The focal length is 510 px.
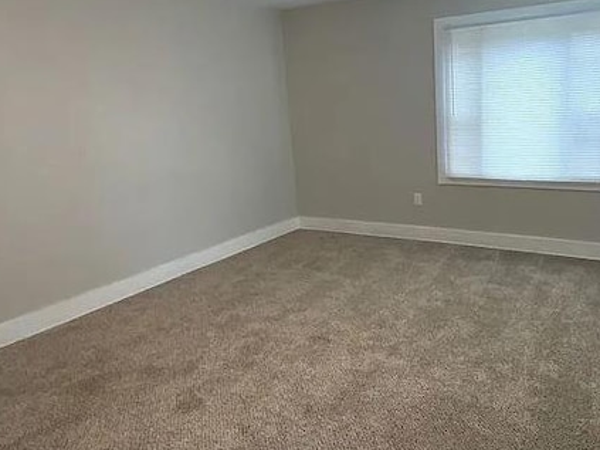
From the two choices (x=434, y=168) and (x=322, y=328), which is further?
(x=434, y=168)

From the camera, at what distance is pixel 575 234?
13.3 ft

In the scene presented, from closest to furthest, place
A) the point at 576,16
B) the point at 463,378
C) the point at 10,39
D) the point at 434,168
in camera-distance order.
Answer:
the point at 463,378
the point at 10,39
the point at 576,16
the point at 434,168

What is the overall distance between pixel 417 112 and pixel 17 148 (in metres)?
3.19

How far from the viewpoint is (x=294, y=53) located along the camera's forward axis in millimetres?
5096

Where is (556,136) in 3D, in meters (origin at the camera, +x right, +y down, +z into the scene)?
(2.02, -0.70, 3.94)

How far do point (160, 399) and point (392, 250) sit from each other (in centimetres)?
260

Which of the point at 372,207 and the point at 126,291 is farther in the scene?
the point at 372,207

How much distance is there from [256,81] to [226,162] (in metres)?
0.89

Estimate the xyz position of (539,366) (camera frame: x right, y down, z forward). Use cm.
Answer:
(118, 69, 252)

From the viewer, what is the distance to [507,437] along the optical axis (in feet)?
6.68

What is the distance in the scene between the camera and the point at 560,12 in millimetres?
3692

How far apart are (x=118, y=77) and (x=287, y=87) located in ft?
6.56

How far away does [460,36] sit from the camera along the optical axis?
4193 mm

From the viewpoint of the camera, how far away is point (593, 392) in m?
2.28

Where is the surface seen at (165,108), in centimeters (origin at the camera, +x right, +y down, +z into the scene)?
(-107, -93, 403)

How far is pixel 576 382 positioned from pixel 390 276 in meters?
1.69

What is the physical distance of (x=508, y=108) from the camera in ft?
13.5

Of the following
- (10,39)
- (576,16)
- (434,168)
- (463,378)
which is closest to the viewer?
(463,378)

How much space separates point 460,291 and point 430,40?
2.21 meters

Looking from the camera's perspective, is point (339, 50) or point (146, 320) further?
point (339, 50)

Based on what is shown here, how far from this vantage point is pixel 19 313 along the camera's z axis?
10.8 feet

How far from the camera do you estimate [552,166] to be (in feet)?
13.2
